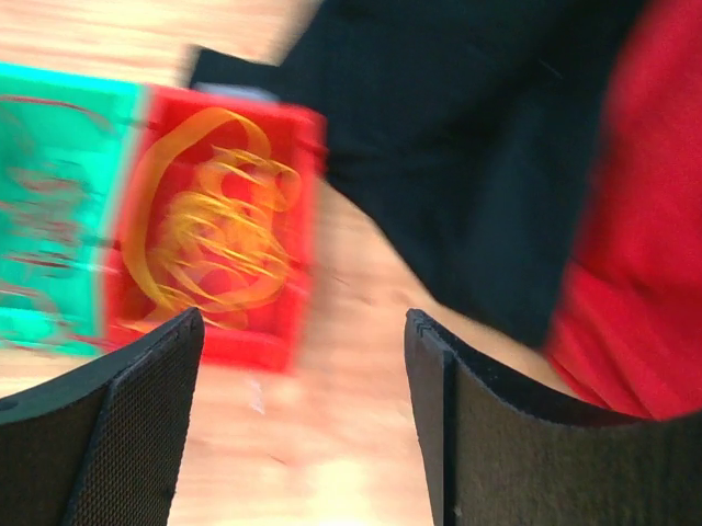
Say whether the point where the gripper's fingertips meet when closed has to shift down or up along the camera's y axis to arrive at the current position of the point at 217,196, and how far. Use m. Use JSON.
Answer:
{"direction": "up", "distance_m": 0.069}

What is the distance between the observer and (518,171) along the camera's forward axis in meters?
0.338

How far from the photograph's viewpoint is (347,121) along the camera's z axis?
34.8cm

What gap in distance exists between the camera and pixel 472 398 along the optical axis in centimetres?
8.4

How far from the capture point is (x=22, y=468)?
0.185 feet

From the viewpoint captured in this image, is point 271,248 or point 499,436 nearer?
point 499,436

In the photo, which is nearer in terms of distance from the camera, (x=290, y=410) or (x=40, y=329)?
(x=40, y=329)

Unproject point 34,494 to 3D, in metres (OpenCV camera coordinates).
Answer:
(-0.042, 0.031, 0.059)

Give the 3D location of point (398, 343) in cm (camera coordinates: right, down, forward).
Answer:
(3.6, 6.1, 36.2)

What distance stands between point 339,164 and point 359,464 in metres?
0.228

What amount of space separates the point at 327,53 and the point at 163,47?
7.43 inches

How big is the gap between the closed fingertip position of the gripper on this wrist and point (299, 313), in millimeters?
139

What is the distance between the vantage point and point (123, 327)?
27.7 centimetres

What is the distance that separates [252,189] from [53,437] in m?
0.312

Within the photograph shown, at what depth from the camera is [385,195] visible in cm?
39.8

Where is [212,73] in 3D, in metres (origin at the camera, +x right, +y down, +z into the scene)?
(-0.127, -0.173, 0.421)

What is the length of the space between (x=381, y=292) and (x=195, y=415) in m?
0.164

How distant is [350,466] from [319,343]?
0.087 meters

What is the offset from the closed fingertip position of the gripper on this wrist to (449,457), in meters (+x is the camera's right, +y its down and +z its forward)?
(0.035, 0.021, -0.050)

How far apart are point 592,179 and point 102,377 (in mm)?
302

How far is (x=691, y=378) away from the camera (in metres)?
0.327

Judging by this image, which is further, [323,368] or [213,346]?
[323,368]

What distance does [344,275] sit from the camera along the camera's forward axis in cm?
37.6

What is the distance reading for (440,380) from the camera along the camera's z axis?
104mm

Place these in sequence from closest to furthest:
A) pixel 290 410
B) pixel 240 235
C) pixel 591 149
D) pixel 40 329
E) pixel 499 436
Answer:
1. pixel 499 436
2. pixel 40 329
3. pixel 591 149
4. pixel 290 410
5. pixel 240 235

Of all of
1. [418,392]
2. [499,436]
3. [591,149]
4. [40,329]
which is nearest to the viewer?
[499,436]

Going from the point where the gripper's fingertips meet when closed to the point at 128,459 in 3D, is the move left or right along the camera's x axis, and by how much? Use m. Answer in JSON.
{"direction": "left", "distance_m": 0.028}
